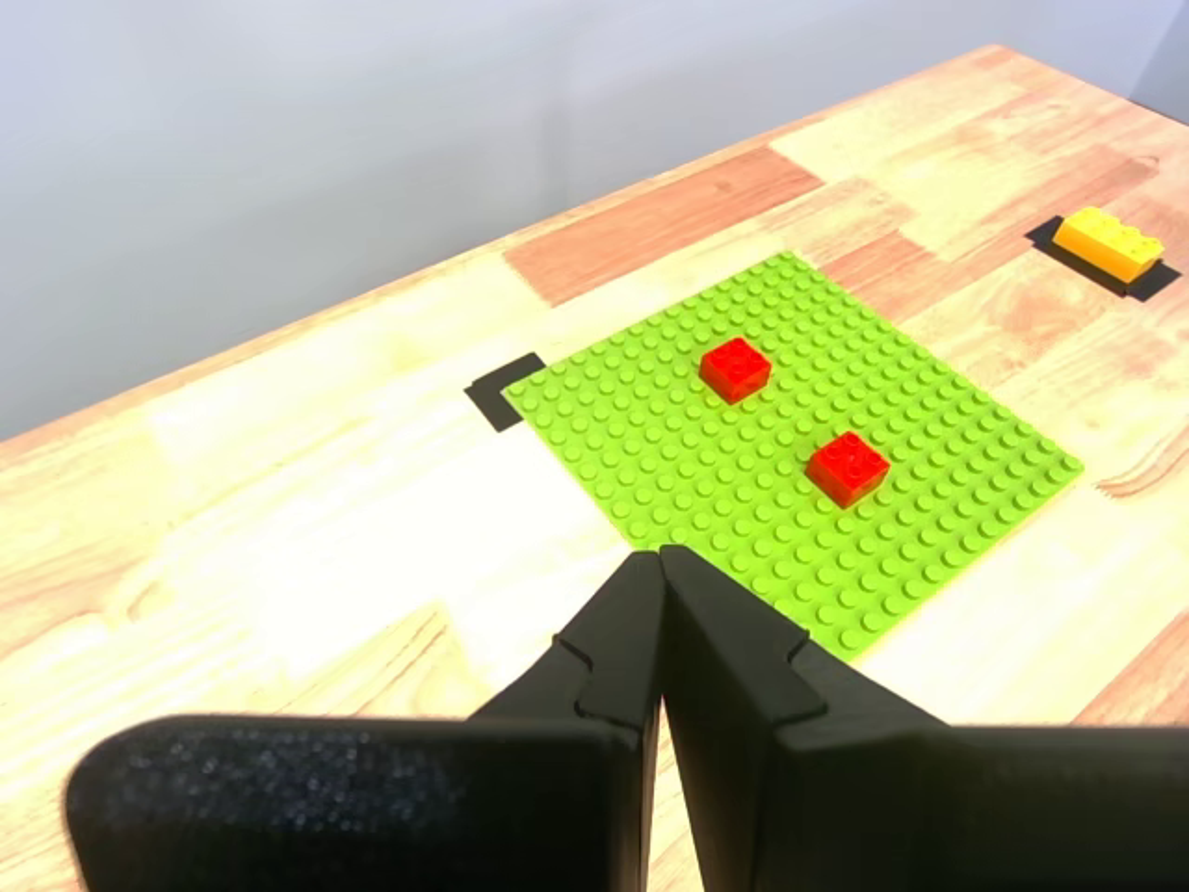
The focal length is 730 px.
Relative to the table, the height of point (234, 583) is 0 cm.
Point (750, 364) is 2 cm above the table.
